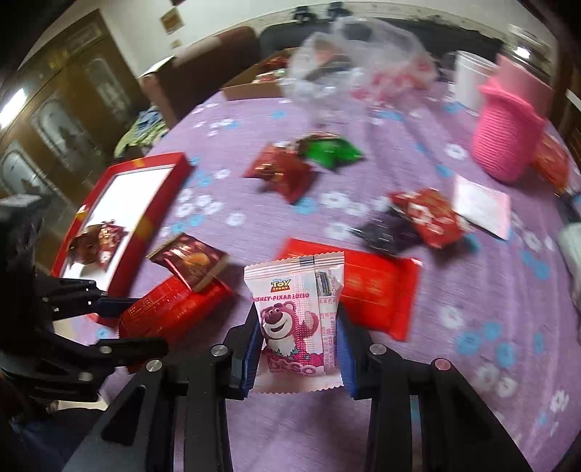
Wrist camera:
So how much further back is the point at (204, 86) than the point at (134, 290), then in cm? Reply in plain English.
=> The point at (204, 86) is farther by 87.3 cm.
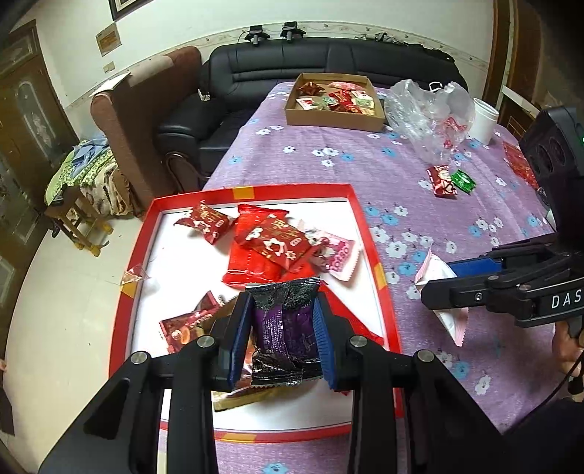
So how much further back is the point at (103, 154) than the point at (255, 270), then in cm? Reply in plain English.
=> The point at (103, 154) is farther by 100.3 cm.
